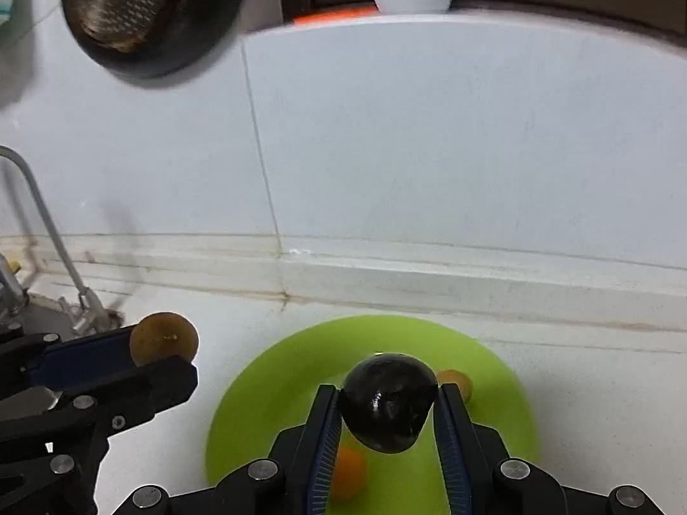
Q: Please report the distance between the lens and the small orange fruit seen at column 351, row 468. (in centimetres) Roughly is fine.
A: 21 centimetres
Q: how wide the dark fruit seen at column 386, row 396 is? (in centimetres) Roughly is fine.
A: 3 centimetres
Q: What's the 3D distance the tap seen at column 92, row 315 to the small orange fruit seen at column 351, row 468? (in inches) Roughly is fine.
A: 13 inches
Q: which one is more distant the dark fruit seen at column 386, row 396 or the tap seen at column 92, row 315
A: The tap
